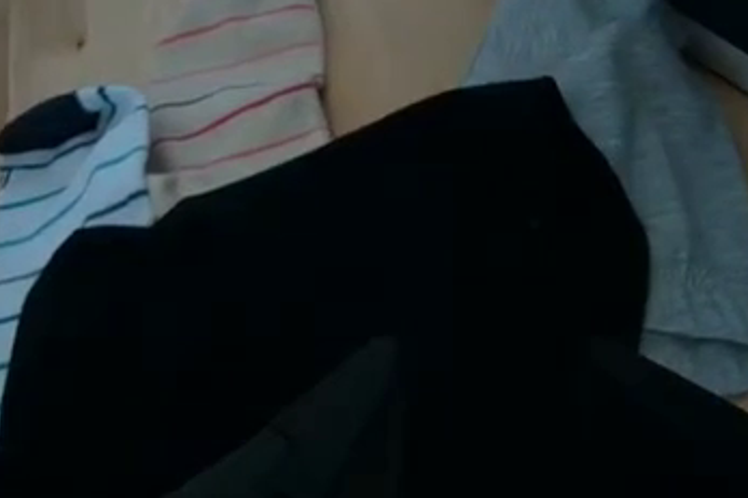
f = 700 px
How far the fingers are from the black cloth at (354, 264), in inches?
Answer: 3.4
